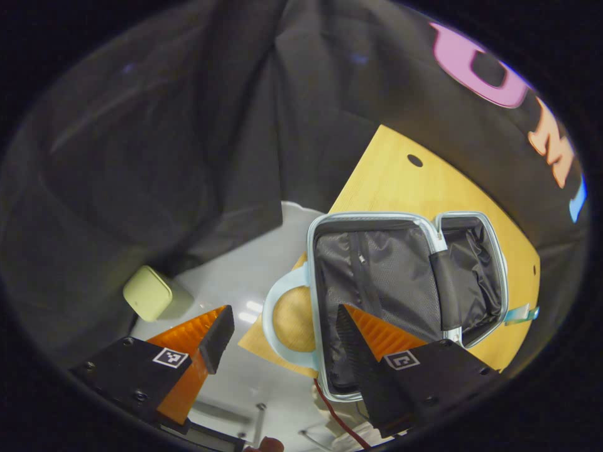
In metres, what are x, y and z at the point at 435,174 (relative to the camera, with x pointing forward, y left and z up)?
(0.375, -0.311, 0.134)

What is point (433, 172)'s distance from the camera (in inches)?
14.88

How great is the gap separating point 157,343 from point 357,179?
355 millimetres

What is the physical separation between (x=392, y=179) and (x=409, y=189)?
41 mm

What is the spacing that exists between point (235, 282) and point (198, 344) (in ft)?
2.65

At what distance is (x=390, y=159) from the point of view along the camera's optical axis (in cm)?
36.8

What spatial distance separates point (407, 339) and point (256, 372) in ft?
3.05

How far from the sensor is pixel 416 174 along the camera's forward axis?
0.36 metres

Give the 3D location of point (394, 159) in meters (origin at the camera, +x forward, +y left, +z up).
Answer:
(0.371, -0.199, 0.160)

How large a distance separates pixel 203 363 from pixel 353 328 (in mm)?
89

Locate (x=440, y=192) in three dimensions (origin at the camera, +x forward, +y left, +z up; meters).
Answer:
(0.356, -0.302, 0.083)

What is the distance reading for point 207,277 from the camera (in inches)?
31.59

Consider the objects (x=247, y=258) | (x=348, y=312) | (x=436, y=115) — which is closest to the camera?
(x=348, y=312)

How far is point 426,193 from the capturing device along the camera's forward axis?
34.8 cm

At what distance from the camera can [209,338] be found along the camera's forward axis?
3.36 inches

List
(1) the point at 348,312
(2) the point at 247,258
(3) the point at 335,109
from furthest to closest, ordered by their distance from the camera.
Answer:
(2) the point at 247,258, (3) the point at 335,109, (1) the point at 348,312

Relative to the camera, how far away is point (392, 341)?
0.08 m

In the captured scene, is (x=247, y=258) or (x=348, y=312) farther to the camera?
(x=247, y=258)

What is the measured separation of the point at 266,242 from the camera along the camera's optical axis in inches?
35.92

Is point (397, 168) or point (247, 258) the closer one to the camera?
point (397, 168)

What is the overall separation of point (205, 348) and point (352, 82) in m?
0.51

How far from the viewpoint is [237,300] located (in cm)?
78.3

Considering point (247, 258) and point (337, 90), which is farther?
point (247, 258)
